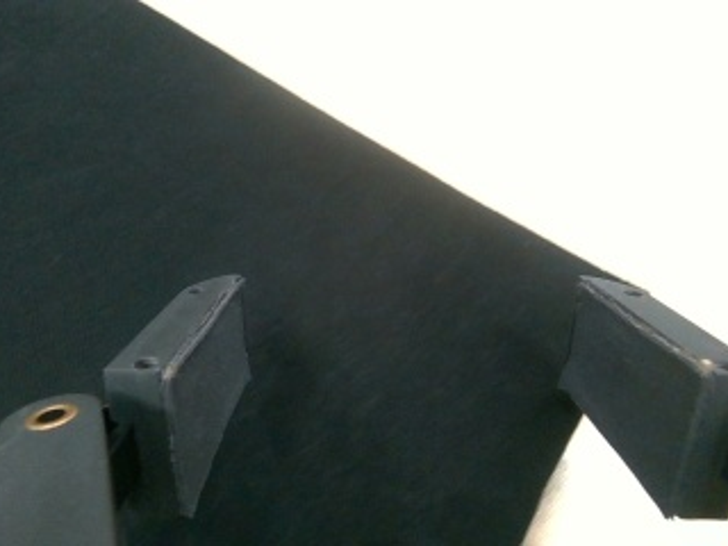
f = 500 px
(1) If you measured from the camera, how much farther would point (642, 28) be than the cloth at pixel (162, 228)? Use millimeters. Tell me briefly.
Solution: Along the optical axis, point (642, 28) is offset behind the cloth at pixel (162, 228) by 57 mm.
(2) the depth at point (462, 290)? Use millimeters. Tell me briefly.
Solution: Looking through the camera, point (462, 290) is about 133 mm away.
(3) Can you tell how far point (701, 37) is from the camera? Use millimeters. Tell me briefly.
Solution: Point (701, 37) has a depth from the camera of 205 mm.
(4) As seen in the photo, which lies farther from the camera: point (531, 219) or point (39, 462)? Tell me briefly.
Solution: Measured from the camera, the farther of point (531, 219) and point (39, 462) is point (531, 219).
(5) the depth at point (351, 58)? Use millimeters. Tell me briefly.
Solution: From the lens, point (351, 58) is about 198 mm away.
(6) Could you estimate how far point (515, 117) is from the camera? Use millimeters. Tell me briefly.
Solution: Along the camera's viewing axis, point (515, 117) is 180 mm out.
